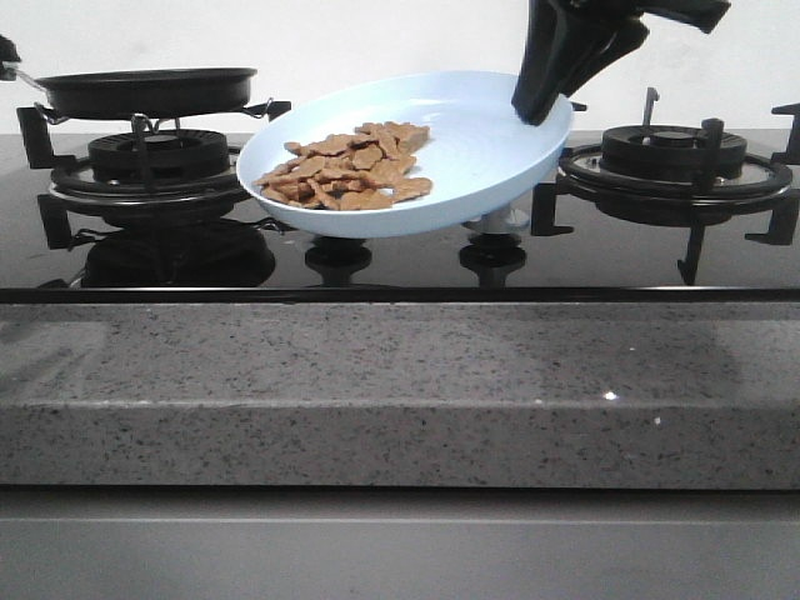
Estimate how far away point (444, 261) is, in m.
0.853
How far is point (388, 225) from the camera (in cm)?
27.4
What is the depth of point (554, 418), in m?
0.234
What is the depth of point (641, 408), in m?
0.231
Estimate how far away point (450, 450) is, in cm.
24.0
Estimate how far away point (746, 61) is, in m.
0.751
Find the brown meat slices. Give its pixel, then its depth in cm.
(370, 168), 33.0 cm
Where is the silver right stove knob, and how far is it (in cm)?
(498, 221), 34.6 cm
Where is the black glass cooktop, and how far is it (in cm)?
(603, 228), 82.8 cm
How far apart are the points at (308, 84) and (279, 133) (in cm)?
42.3
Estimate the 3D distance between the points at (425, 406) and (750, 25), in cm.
74.7
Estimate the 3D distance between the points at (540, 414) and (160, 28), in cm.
72.6
